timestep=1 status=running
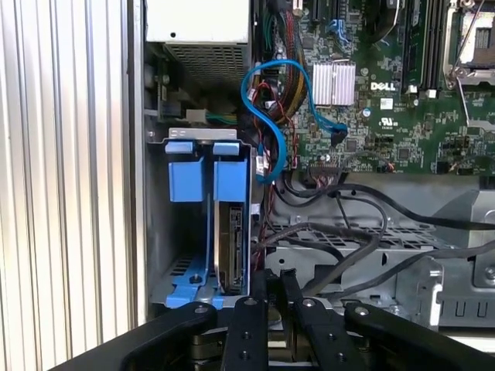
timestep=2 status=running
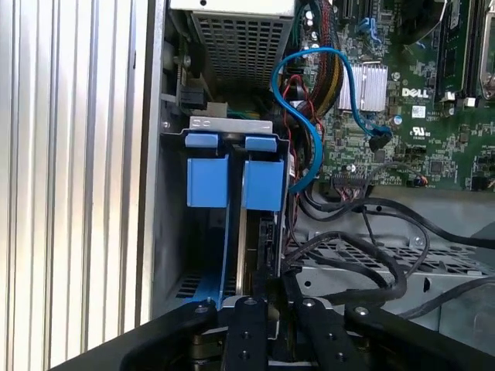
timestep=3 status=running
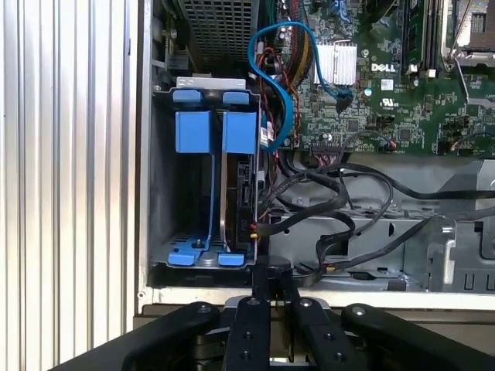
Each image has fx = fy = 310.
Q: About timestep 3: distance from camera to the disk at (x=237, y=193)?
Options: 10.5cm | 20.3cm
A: 20.3cm
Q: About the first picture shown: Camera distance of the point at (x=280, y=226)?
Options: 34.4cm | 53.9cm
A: 34.4cm
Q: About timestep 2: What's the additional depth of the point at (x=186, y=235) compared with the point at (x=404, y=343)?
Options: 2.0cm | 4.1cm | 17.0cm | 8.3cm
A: 17.0cm
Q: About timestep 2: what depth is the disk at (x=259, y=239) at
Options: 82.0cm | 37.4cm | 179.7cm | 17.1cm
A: 17.1cm
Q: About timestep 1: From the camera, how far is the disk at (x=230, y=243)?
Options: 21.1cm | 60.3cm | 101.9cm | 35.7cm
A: 21.1cm
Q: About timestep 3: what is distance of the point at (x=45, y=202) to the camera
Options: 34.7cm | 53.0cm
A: 34.7cm
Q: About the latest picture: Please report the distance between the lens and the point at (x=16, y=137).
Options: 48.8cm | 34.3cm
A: 34.3cm
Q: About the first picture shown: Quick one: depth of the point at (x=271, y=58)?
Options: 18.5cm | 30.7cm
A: 30.7cm
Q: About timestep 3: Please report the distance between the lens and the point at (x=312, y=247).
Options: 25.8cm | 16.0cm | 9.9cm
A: 25.8cm
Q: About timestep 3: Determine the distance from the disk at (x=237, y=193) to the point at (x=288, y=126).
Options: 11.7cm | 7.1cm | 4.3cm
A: 7.1cm
